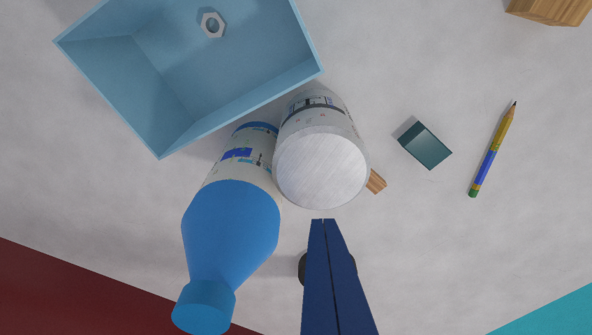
I want the one farther from the camera, the bottle located at (229, 229) or the block located at (375, 183). Farther: the block
From the camera's viewpoint, is the bin located at (187, 65) closer in than the can located at (319, 153)? Reply YES or NO. NO
In terms of depth, which comes first from the camera: the spot at pixel (546, 324) or the nut located at (207, 27)? The closer one is the nut located at (207, 27).
Let me know the depth of the spot at pixel (340, 140). Roughly 17.5 centimeters from the viewpoint.
Compute the depth of the pencil located at (492, 151) in camera coordinates. That's 28.8 centimeters.
I wonder if the spot at pixel (537, 200) is further away from the camera than the spot at pixel (310, 106). Reply YES or NO. YES
More than 18 centimeters between the camera and the spot at pixel (38, 233)? Reply YES or NO. YES
